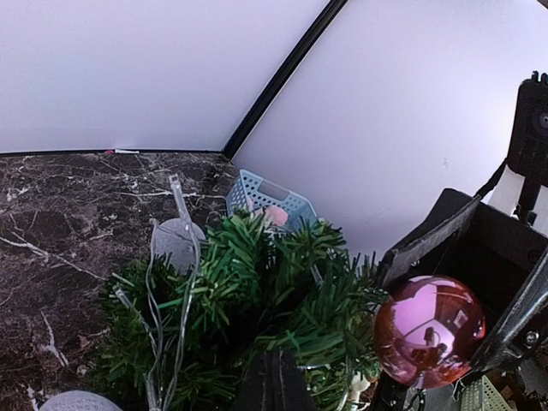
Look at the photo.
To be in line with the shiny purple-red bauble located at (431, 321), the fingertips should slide 0.057 m to the right.
